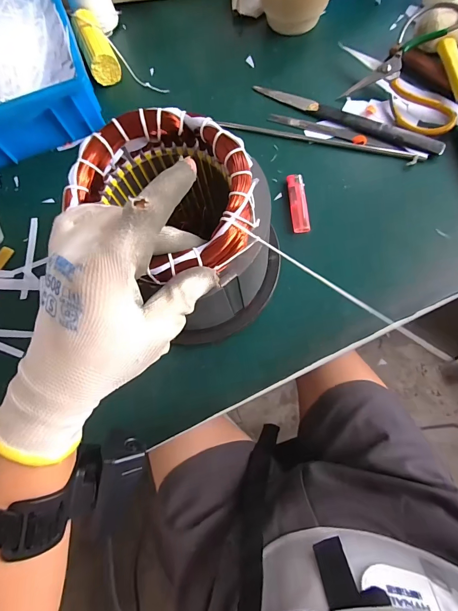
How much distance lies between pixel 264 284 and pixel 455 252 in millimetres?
232

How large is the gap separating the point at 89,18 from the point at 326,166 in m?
0.433

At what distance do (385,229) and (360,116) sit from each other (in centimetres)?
16.4

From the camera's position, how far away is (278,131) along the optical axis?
17.09 inches

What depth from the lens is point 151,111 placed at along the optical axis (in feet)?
0.771

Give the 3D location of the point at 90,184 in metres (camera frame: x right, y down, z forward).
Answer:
(-0.101, -0.090, 0.238)

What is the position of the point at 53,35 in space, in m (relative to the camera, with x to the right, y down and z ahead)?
(-0.228, -0.352, 0.409)

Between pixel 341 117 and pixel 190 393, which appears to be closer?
pixel 190 393

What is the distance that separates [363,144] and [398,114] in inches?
2.82

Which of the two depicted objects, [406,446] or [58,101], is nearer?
[58,101]

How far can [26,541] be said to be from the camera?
0.205m

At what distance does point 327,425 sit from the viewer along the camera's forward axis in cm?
50.7

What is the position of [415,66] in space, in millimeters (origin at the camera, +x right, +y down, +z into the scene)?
(270, -346, 442)

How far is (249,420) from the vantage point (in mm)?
1061

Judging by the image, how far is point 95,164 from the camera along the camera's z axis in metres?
0.237

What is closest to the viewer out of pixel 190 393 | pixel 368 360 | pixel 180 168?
pixel 180 168

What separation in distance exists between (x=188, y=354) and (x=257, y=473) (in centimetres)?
25.6

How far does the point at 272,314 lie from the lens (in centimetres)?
36.3

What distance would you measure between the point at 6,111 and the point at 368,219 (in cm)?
46.5

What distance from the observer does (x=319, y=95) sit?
1.463ft

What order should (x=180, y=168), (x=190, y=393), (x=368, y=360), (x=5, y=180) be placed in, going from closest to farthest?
(x=180, y=168) → (x=190, y=393) → (x=5, y=180) → (x=368, y=360)

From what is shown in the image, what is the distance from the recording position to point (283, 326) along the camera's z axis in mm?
363

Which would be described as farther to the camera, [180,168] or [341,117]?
[341,117]
